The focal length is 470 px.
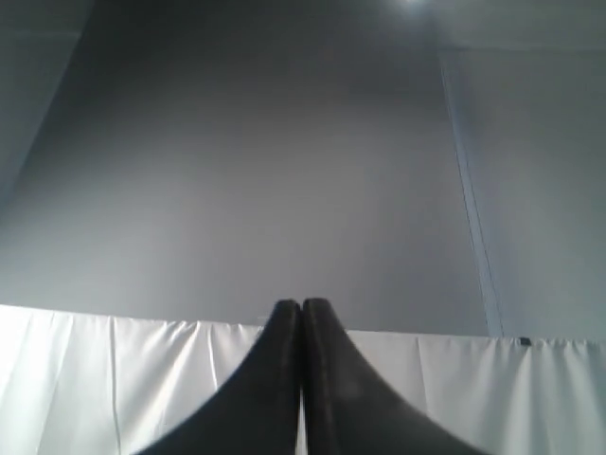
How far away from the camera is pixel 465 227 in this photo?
4.063 ft

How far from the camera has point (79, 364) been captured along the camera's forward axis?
1.083 meters

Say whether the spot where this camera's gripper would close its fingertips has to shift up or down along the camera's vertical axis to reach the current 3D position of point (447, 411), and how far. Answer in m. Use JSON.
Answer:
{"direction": "down", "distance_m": 0.396}

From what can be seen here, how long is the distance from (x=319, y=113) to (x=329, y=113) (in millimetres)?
30

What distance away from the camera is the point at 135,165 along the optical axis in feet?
4.580

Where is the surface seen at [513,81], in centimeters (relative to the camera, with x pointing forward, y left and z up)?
(153.0, -69.2, 41.1)

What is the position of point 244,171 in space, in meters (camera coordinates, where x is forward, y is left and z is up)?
(1.366, 0.165, 0.109)

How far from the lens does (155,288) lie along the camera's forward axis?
118.1cm

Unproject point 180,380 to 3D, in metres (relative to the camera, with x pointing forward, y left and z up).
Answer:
(1.046, 0.269, -0.383)

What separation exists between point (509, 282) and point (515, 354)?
183 mm

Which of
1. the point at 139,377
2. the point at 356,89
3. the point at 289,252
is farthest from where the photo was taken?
the point at 356,89

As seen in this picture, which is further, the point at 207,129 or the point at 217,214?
the point at 207,129

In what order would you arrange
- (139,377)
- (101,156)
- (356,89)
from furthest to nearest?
(356,89), (101,156), (139,377)

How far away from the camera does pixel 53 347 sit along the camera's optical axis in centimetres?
110.8

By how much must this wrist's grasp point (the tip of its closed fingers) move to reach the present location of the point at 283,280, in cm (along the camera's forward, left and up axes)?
(105.9, 4.4, -15.0)

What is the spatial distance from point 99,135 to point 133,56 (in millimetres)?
371

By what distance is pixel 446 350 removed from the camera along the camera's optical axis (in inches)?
41.83

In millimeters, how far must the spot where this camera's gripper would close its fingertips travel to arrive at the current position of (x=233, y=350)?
1015

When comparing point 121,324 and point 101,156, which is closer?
point 121,324

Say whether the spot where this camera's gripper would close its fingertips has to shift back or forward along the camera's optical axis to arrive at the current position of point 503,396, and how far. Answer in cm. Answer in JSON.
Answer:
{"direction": "forward", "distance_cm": 88.2}

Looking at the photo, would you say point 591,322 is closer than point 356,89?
Yes

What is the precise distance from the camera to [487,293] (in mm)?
1136

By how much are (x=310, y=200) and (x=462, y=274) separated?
17.39 inches

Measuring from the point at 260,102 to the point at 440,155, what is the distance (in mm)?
591

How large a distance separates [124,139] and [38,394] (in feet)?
2.457

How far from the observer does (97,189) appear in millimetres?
1355

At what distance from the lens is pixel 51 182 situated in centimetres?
137.6
